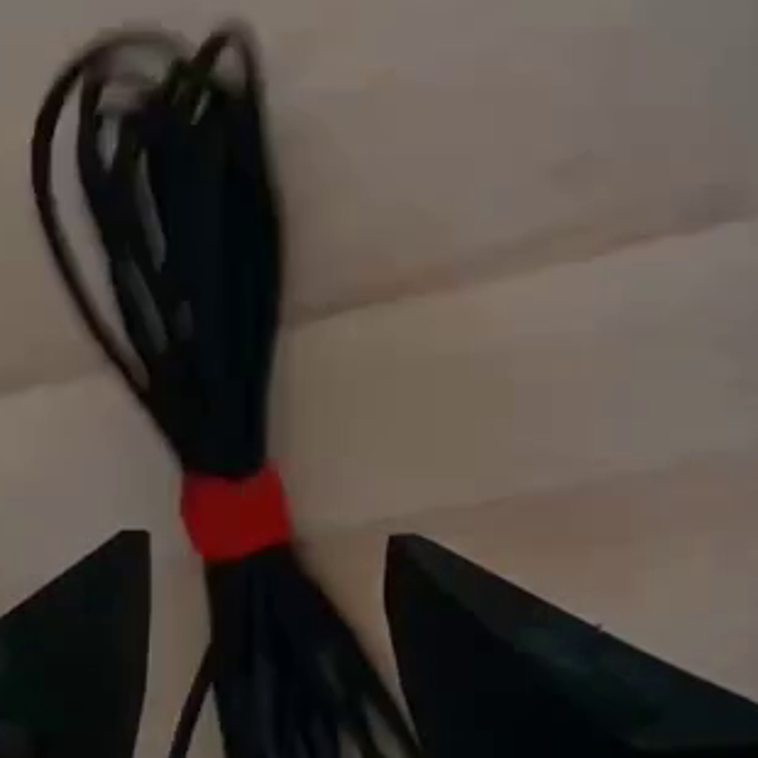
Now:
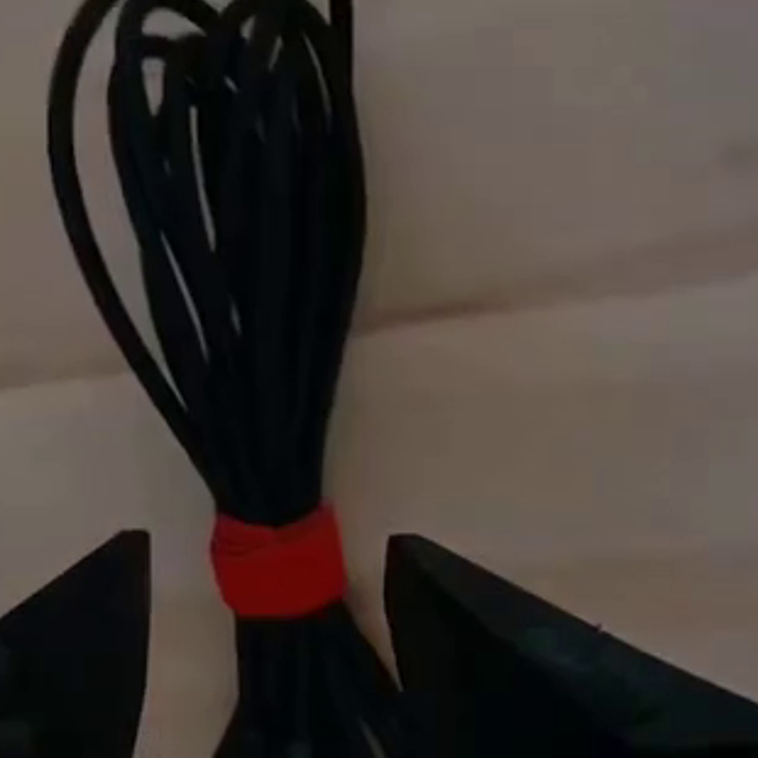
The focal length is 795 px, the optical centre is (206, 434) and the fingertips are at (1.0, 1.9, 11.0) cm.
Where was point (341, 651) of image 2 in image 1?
[290, 588]
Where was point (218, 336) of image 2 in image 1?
[173, 336]
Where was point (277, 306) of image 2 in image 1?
[217, 308]
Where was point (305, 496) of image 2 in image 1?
[253, 456]
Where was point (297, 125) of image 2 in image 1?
[225, 164]
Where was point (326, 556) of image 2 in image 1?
[272, 503]
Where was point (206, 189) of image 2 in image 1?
[159, 217]
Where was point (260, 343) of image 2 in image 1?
[206, 338]
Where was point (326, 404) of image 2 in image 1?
[265, 384]
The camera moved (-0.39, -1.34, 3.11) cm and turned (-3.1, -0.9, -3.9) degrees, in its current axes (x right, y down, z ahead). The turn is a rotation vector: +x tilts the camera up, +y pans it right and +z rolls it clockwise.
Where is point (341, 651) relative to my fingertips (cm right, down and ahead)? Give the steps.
Match in image 1: (290, 588)
Lens distortion: small
With the camera's turn undone = (290, 588) rotated by (3.1, 0.9, 3.9) degrees = (293, 550)
Disparity in y = 550 - 651 = -101 px
Pixels from centre = 550 - 434 = 116 px
Depth = (focal length * move down - pixels from centre * move ahead) / disparity = (795 * (-1.34) - 116 * 3.11) / (-101) = (-1065.3 - 360.76) / (-101) = -1426.06 / (-101) = 14.1 cm
Right of the camera = (x - centre x) * depth / focal length = (341 - 206) * 14.1 / 795 = 2.4 cm
Down from the camera = (y - centre y) * depth / focal length = (651 - 434) * 14.1 / 795 = 3.8 cm
From the fingertips = (right, down, depth) - fingertips = (2.4, 3.8, 14.1) - (1.0, 1.9, 11.0) = (1.4, 1.9, 3.1) cm
Between the fingers? no
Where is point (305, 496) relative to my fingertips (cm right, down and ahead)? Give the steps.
Match in image 1: (253, 456)
Lens distortion: small
With the camera's turn undone = (253, 456) rotated by (3.1, 0.9, 3.9) degrees = (265, 417)
Disparity in y = 417 - 496 = -79 px
Pixels from centre = 417 - 434 = -17 px
Depth = (focal length * move down - pixels from centre * move ahead) / disparity = (795 * (-1.34) - (-17) * 3.11) / (-79) = (-1065.3 - (-52.87)) / (-79) = -1012.43 / (-79) = 12.8 cm
Right of the camera = (x - centre x) * depth / focal length = (305 - 206) * 12.8 / 795 = 1.6 cm
Down from the camera = (y - centre y) * depth / focal length = (496 - 434) * 12.8 / 795 = 1.0 cm
From the fingertips = (right, down, depth) - fingertips = (1.6, 1.0, 12.8) - (1.0, 1.9, 11.0) = (0.6, -0.9, 1.8) cm
Between the fingers? no
